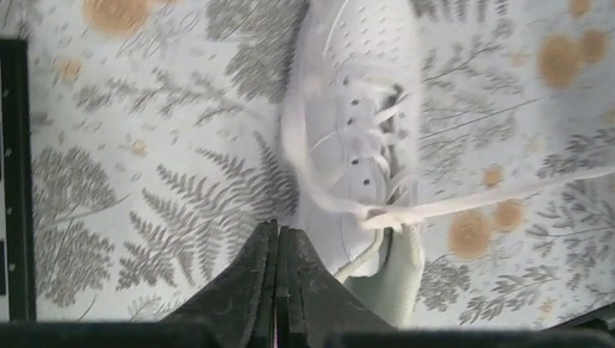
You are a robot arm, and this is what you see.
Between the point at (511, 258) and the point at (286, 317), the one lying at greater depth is the point at (511, 258).
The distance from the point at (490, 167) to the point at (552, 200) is 74 mm.
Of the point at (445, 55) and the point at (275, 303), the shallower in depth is the point at (275, 303).
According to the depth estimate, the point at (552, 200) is 464 mm from the camera.
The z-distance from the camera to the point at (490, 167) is 440 mm.
